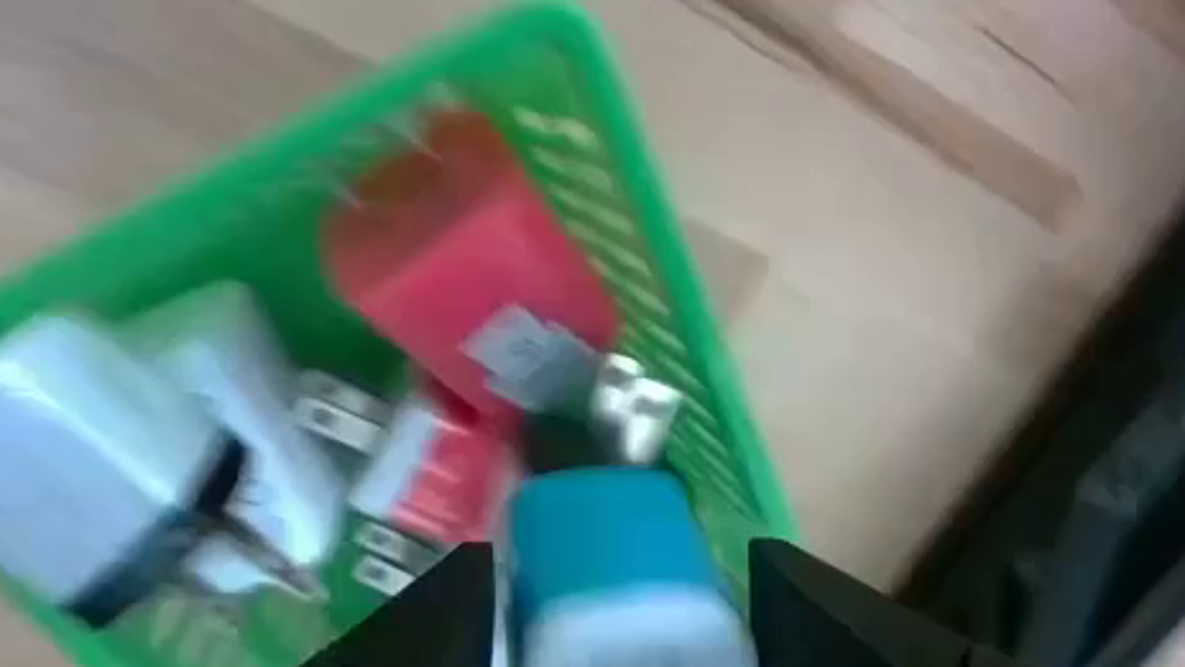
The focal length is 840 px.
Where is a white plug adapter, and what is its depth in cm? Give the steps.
Location: (67, 466)
Edge pixels: (31, 590), (194, 402)
Size in the image = sqrt((194 - 31)^2 + (590 - 402)^2) = 249 px
True size: about 3.2 cm
Distance from the camera = focal length * true size / size in the image = 840 * 3.2 / 249 = 10.8 cm
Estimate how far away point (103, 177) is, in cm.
15.2
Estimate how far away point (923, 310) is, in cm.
19.1
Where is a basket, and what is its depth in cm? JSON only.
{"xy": [146, 658], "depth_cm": 13.9}
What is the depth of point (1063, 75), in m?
0.17
